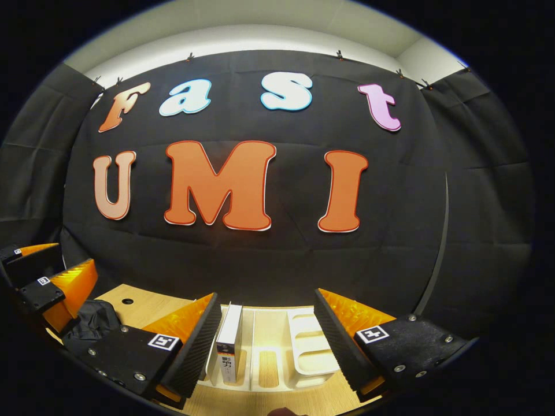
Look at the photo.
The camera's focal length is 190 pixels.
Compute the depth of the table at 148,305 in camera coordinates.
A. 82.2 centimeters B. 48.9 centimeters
B
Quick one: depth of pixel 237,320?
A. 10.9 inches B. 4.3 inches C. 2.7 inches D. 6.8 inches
A
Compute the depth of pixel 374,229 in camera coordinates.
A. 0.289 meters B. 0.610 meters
B
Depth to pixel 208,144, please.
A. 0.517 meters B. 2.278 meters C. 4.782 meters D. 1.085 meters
A
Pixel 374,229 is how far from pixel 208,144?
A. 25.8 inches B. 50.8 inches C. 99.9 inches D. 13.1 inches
A
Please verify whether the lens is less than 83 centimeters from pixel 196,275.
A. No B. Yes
B
